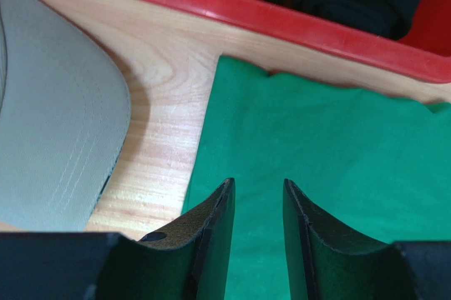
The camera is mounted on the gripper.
Camera view: the red tray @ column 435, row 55 left or right of the gripper? Use a full sentence. -> Relative to my fingers, the red tray is on my right.
Give the along-axis distance from the fingertip plane to the red tray. Use a full sentence. -> The along-axis distance from the fingertips to the red tray works out to 47 millimetres.
